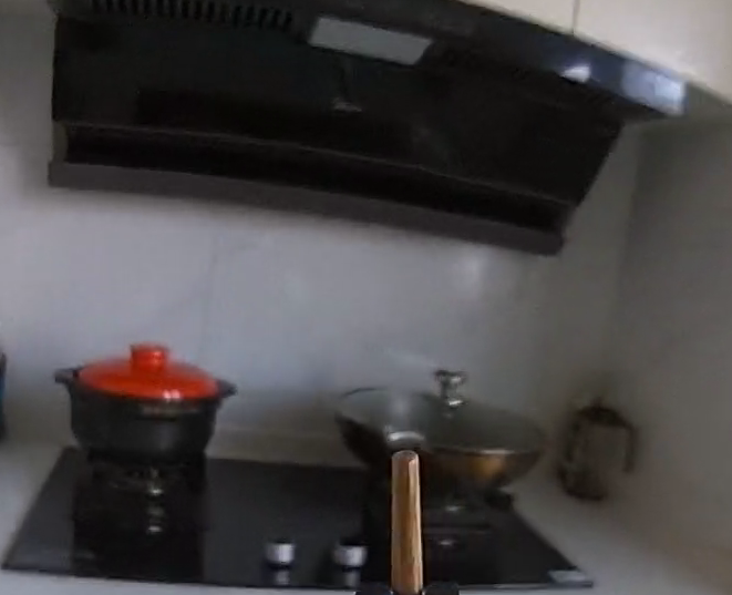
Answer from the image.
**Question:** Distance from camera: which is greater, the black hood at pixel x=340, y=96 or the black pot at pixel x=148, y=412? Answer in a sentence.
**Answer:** Of the black hood at pixel x=340, y=96 and the black pot at pixel x=148, y=412, the one with the larger depth is the black hood.

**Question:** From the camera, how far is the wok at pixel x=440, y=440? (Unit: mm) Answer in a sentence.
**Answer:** From the viewpoint of this photo, the wok at pixel x=440, y=440 is 863 millimetres away.

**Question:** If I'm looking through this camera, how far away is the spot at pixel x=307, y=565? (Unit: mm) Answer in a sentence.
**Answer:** The spot at pixel x=307, y=565 lies at roughly 792 millimetres from the camera.

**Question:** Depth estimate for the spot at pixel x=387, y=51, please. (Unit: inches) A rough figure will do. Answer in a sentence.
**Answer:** From the lens, the spot at pixel x=387, y=51 is about 37 inches away.

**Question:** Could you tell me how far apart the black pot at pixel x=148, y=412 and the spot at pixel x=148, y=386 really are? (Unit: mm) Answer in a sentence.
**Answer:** The vector from the black pot at pixel x=148, y=412 to the spot at pixel x=148, y=386 has a length of 35 millimetres.

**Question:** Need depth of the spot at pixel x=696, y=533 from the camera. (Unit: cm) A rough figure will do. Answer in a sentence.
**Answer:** The camera sees the spot at pixel x=696, y=533 at a depth of 98 centimetres.

